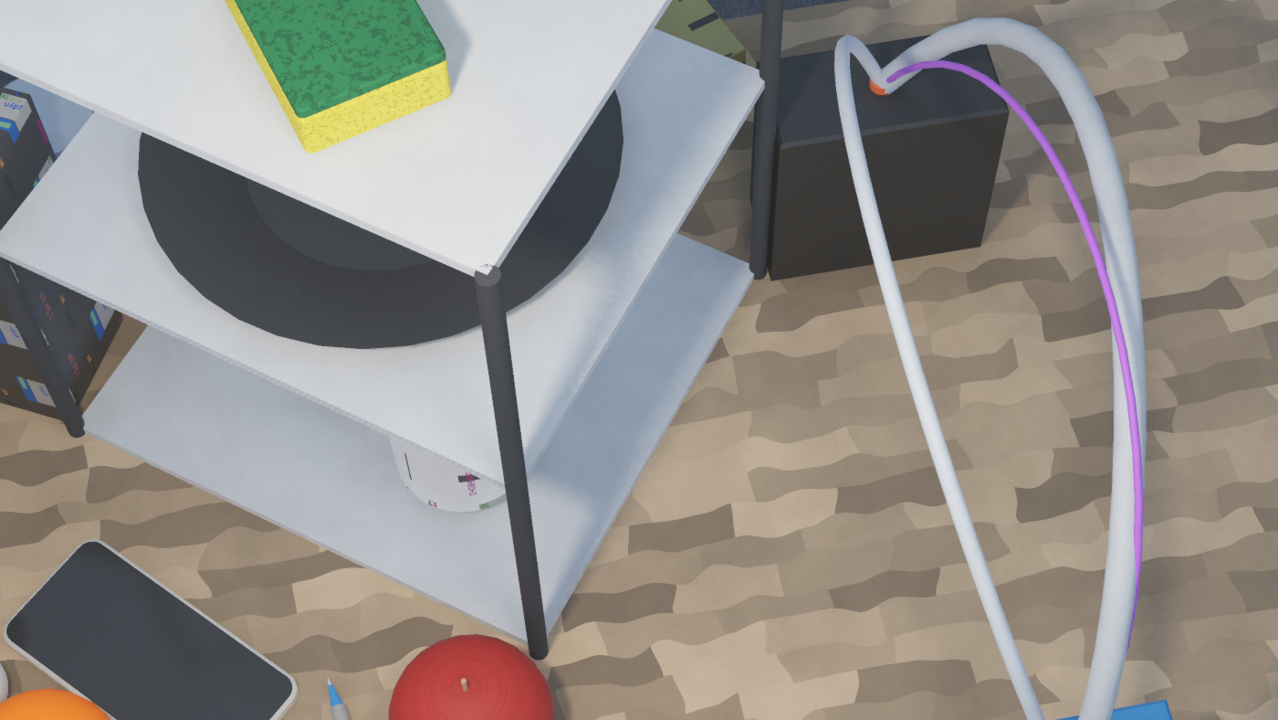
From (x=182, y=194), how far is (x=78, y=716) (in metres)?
0.264

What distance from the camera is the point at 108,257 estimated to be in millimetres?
1088

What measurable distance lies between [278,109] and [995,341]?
520mm

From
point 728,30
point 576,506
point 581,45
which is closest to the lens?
point 581,45

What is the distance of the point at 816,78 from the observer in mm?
1205

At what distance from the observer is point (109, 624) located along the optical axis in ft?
3.890

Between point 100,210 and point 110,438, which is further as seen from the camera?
point 110,438

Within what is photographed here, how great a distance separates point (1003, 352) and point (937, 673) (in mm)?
204

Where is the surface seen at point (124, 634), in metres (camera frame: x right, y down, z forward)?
(-0.274, 0.146, 1.182)

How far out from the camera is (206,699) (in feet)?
3.816

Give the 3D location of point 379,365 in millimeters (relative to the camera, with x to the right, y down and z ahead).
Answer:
(-124, 2, 1055)

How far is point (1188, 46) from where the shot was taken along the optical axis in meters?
1.382

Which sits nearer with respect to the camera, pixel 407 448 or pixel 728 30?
pixel 407 448

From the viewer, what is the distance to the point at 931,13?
139.9 cm

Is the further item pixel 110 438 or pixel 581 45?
pixel 110 438

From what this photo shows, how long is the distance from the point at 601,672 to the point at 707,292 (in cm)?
24.1

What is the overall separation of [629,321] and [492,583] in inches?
7.12

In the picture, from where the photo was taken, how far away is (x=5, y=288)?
1.117 meters

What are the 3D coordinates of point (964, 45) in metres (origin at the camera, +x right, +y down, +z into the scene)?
(0.166, -0.161, 1.132)

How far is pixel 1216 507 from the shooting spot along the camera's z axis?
122.0 cm

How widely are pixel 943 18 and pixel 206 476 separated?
540 millimetres

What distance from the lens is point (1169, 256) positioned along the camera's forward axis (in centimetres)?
130.4

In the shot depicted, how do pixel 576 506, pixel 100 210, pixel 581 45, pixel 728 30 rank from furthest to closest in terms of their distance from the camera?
pixel 728 30 → pixel 576 506 → pixel 100 210 → pixel 581 45
